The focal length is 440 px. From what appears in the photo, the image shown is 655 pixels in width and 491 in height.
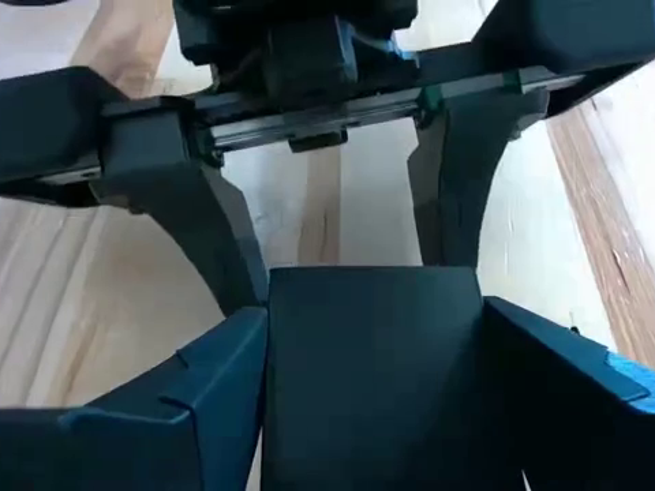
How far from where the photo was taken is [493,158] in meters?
0.13

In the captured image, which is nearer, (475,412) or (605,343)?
(475,412)

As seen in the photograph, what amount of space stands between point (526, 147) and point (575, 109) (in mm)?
34

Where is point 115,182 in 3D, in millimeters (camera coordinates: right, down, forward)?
(-54, -16, 115)

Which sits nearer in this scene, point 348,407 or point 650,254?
point 348,407

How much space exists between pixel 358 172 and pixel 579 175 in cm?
8.6

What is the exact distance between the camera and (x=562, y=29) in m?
0.10

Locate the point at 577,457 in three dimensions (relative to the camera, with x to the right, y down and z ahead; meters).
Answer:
(0.039, 0.033, 0.066)

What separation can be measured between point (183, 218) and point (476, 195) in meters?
0.08

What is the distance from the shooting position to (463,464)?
0.08m

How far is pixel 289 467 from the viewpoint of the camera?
7.8cm

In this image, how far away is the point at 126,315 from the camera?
14.6 cm

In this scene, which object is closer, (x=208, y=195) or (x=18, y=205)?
(x=208, y=195)

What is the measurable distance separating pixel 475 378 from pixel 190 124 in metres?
0.10

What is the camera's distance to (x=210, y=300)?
148mm

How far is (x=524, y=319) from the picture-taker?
0.09 m

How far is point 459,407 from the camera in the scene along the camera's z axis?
0.08 metres

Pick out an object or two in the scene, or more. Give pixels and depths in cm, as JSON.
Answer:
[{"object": "bar", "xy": [371, 368], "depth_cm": 8.5}]
